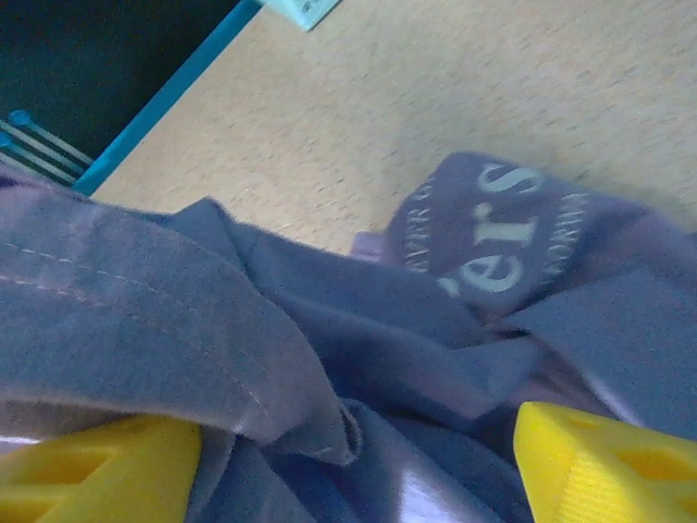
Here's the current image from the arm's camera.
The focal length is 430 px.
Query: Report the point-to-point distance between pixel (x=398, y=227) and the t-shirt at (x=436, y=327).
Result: 0.073 meters.
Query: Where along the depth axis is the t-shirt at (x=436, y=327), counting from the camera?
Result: 0.217 meters.
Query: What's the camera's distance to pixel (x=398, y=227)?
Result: 0.263 meters.
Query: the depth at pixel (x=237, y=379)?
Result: 0.081 meters.
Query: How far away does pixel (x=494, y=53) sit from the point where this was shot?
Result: 0.336 meters.
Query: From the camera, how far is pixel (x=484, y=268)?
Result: 0.229 meters.
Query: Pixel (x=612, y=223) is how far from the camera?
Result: 0.204 meters.
